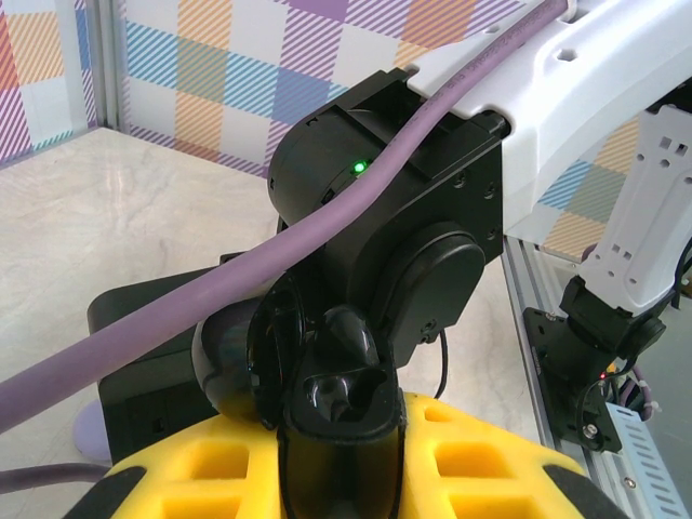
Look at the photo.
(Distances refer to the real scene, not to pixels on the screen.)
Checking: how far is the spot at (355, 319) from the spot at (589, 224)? about 77.0 cm
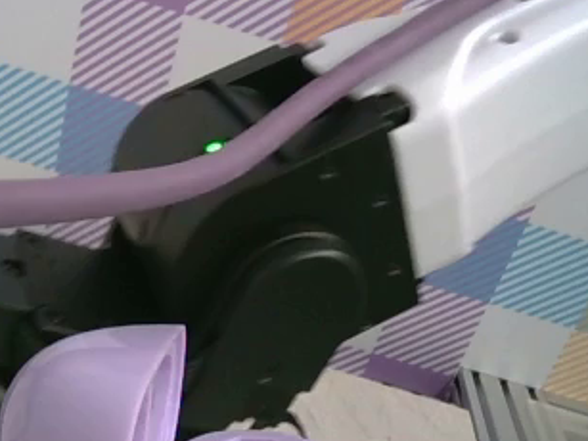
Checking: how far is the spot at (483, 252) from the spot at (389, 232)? about 55.8 cm
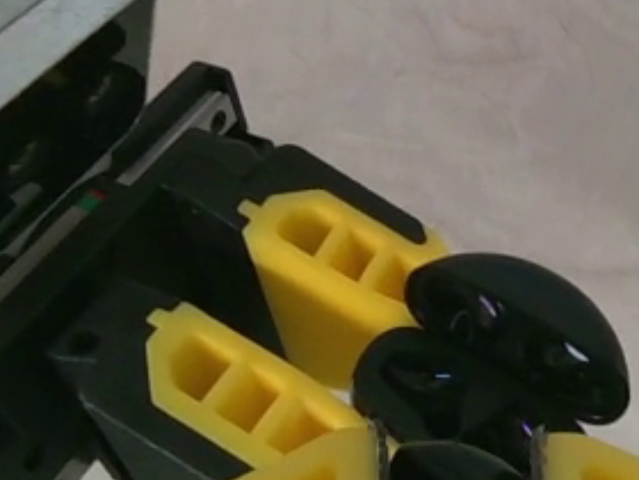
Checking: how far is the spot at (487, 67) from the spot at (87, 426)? about 37.9 cm
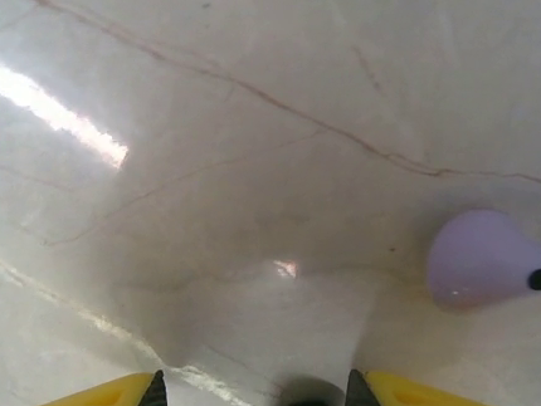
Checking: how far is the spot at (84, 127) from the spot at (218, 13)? about 2.6 cm
